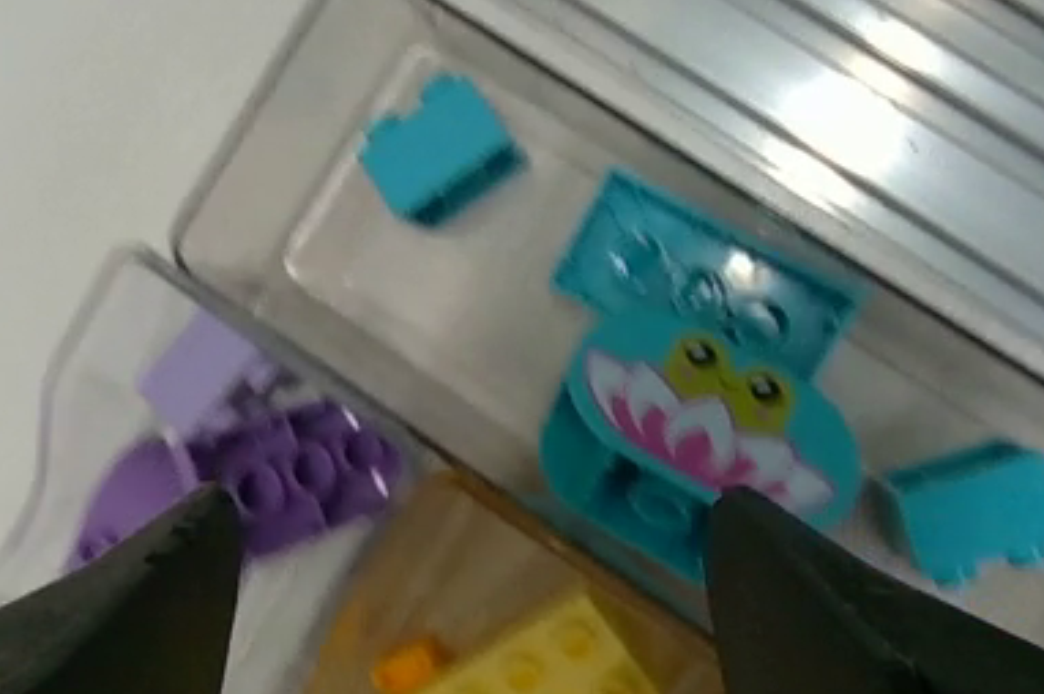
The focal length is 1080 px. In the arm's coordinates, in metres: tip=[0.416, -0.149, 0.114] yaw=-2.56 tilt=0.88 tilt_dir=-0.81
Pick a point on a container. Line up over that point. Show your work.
Container: at (255, 121)
Where the gripper would land: (558, 462)
Error right in the picture ≈ -0.087 m
Error up in the picture ≈ 0.087 m
Picture right, in the arm's axes = (cos(yaw), sin(yaw)) = (cos(-2.56), sin(-2.56)) = (-0.836, -0.549)
Picture up, in the arm's axes = (-sin(yaw), cos(yaw)) = (0.549, -0.836)
Move = error right * picture right + error up * picture up = -0.087 * (-0.836, -0.549) + 0.087 * (0.549, -0.836) = (0.120, -0.025) m
New position = tip + move = (0.416, -0.149) + (0.120, -0.025) = (0.536, -0.174) m
Distance to move = sqrt(0.120^2 + (-0.025)^2) = 0.123 m
Lined up before moving (within 0.02 m)? 0.123 >= 0.02, so no
